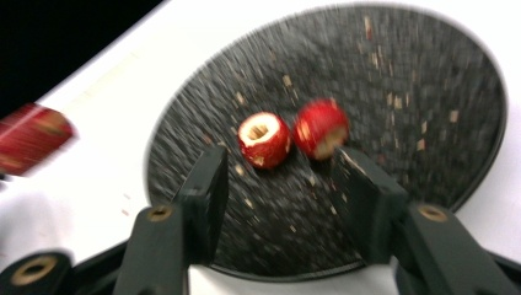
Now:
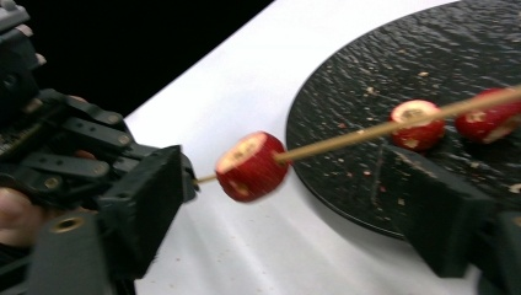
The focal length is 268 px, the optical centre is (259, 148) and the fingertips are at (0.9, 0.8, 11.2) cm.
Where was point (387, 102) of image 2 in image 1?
[252, 111]
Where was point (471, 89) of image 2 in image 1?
[323, 97]
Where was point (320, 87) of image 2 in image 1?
[193, 97]
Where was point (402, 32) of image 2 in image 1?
[275, 36]
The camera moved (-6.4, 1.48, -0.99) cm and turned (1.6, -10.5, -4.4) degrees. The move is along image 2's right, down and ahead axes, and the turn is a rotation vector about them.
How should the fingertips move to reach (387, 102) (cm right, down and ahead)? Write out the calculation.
In image 1: (252, 111)
Lens distortion: small
Corrected for the turn = (252, 111) rotated by (-1.6, 10.5, 4.4) degrees = (304, 120)
Shift in x = 304 − 387 = -83 px
Pixels from centre = 304 − 259 = 45 px
Depth = (focal length × move right − pixels from centre × move ahead) ÷ shift = (268 × (-6.4) − 45 × (-0.99)) ÷ (-83) = (-1715.2 − (-44.55)) ÷ (-83) = -1670.65 ÷ (-83) = 20.1 cm
Right of the camera ≈ 9.8 cm
Down from the camera ≈ -3.5 cm
Offset = (right, down, depth) − fingertips = (9.8, -3.5, 20.1) − (0.9, 0.8, 11.2) = (8.9, -4.3, 8.9) cm
Between the fingers? no
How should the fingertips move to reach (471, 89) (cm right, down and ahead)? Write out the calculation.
In image 1: (323, 97)
Lens distortion: small
Corrected for the turn = (323, 97) rotated by (-1.6, 10.5, 4.4) degrees = (381, 109)
Shift in x = 381 − 471 = -90 px
Pixels from centre = 381 − 259 = 122 px
Depth = (focal length × move right − pixels from centre × move ahead) ÷ shift = (268 × (-6.4) − 122 × (-0.99)) ÷ (-90) = (-1715.2 − (-120.78)) ÷ (-90) = -1594.42 ÷ (-90) = 17.7 cm
Right of the camera ≈ 14.2 cm
Down from the camera ≈ -4.0 cm
Offset = (right, down, depth) − fingertips = (14.2, -4.0, 17.7) − (0.9, 0.8, 11.2) = (13.3, -4.8, 6.5) cm
Between the fingers? no
